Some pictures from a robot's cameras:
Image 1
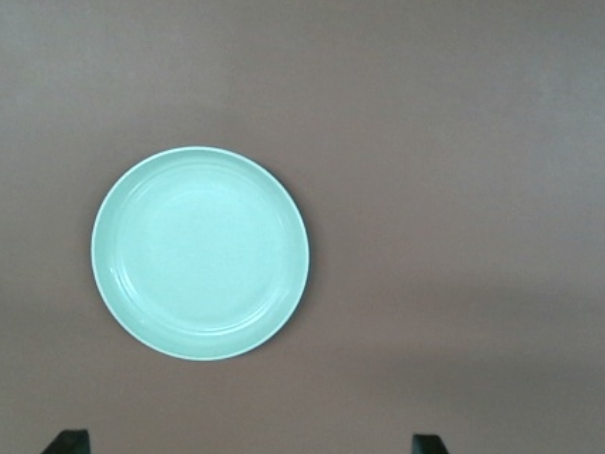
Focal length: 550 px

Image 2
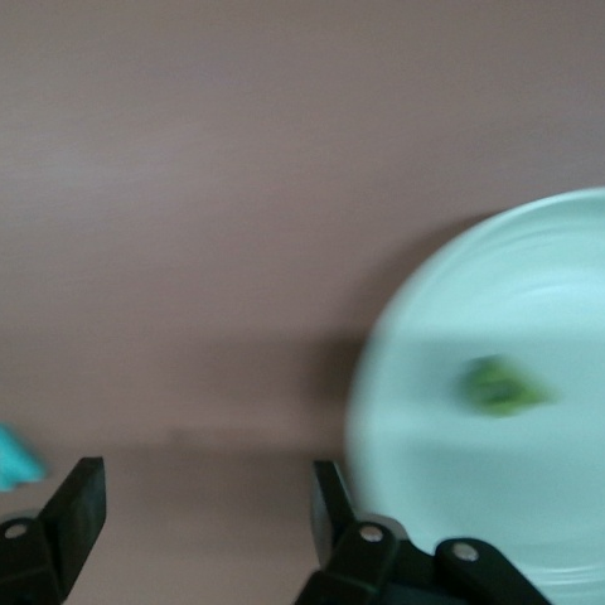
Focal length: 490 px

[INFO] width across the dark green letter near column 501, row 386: 0.9 inches
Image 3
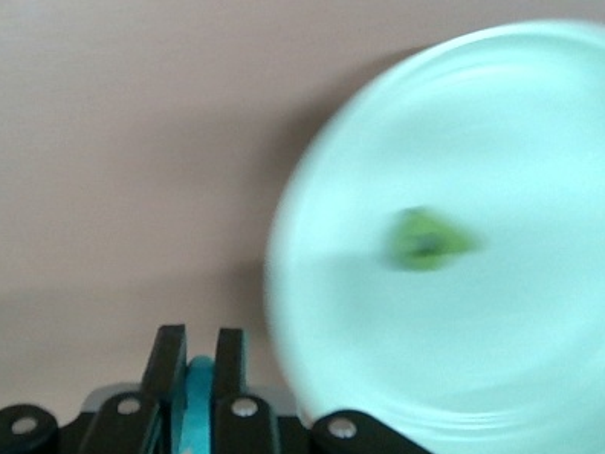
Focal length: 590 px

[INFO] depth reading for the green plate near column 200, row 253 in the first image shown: 20.5 inches
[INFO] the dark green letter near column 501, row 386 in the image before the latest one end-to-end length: 1.3 inches
